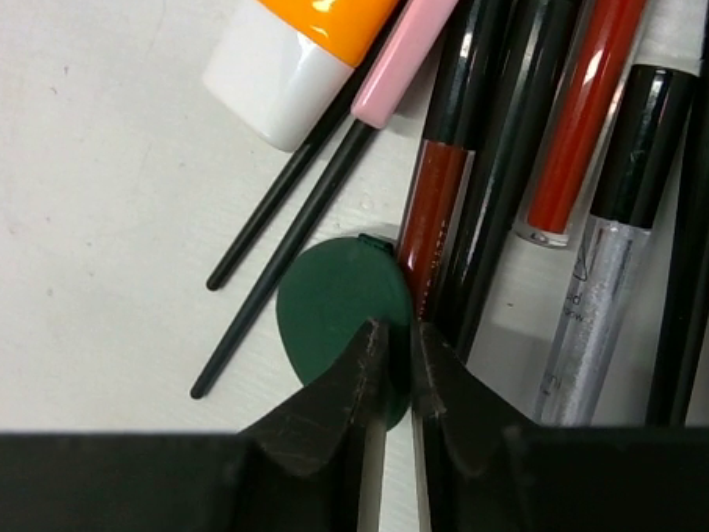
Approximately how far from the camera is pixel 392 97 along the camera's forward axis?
0.468 ft

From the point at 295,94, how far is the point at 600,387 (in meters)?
0.101

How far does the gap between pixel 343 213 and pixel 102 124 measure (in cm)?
8.5

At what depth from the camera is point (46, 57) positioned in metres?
0.198

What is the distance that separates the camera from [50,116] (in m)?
0.202

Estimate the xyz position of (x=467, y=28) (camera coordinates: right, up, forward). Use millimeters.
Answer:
(25, 53, 135)

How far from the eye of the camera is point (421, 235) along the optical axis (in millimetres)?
150

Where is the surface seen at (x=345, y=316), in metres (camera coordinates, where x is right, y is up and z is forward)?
(-0.002, -0.013, 0.161)

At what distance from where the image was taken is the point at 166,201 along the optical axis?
19.0 cm

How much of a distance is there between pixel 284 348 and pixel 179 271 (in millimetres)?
41

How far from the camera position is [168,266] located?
194mm

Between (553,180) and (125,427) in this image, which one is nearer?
(553,180)

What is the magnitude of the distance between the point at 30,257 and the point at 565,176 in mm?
177

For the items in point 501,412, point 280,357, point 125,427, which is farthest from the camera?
point 125,427

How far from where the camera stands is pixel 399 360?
15.1 cm

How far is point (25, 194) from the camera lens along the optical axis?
0.212m

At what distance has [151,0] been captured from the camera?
0.180 m

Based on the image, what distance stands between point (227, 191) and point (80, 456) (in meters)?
0.150

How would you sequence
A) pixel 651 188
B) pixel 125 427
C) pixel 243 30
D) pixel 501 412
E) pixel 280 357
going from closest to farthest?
1. pixel 501 412
2. pixel 651 188
3. pixel 243 30
4. pixel 280 357
5. pixel 125 427

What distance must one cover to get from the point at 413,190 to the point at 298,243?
0.040m

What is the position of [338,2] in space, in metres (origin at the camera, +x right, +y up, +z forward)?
(-0.004, 0.060, 0.140)

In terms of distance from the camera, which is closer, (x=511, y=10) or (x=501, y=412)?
(x=501, y=412)

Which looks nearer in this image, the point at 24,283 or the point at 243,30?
the point at 243,30
